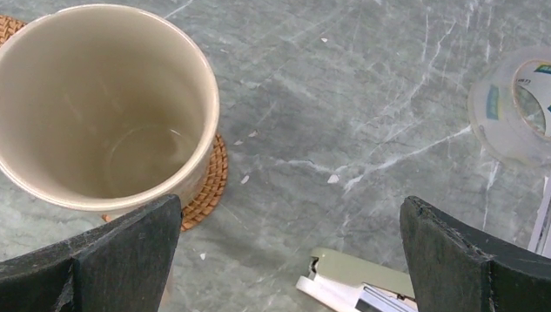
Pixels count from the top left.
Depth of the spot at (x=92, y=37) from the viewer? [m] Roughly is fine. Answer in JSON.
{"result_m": 0.18}
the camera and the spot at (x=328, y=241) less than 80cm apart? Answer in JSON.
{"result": true}
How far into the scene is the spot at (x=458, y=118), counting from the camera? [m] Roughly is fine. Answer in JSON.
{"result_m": 0.36}
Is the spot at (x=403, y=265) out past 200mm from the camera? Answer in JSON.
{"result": true}
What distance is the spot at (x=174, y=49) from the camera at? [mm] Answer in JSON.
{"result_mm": 187}
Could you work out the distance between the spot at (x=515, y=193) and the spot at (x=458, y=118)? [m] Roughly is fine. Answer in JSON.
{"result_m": 0.09}
